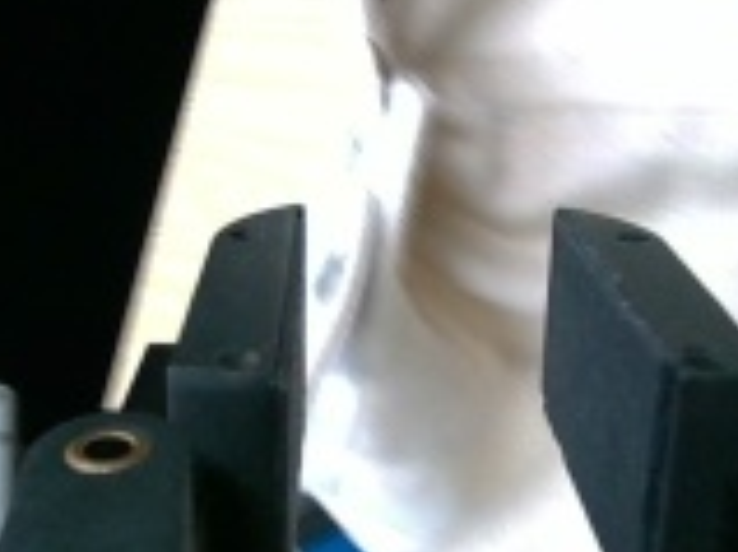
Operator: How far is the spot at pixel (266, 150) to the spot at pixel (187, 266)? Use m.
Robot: Around 0.09m, point to point.
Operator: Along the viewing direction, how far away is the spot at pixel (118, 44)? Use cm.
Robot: Roughly 106cm.
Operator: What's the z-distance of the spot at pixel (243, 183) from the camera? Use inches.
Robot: Depth: 22in.
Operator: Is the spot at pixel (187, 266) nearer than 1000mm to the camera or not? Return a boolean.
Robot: True
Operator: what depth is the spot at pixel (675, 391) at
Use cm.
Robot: I'd say 8cm.
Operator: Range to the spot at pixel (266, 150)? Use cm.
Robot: Depth: 54cm.
